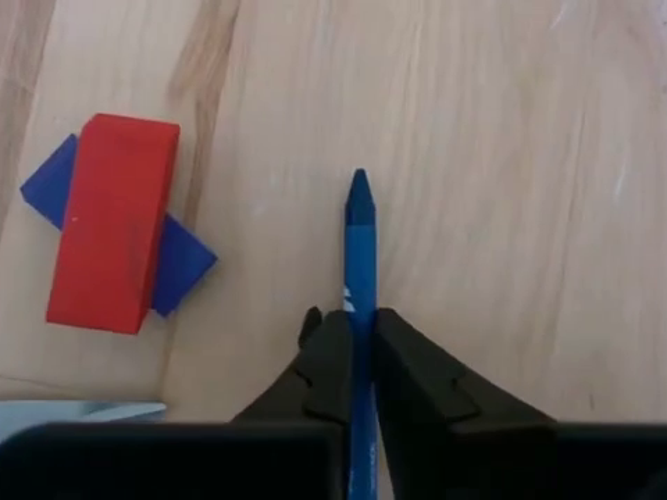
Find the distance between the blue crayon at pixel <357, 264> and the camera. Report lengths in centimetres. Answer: I'd say 9.8 cm.
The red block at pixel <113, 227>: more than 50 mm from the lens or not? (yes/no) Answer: yes
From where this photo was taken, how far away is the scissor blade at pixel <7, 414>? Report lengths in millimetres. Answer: The depth is 99 mm.
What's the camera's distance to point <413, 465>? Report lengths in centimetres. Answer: Its depth is about 7.1 cm.
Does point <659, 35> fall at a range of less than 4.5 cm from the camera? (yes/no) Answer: no
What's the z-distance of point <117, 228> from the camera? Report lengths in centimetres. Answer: That's 9.0 cm.
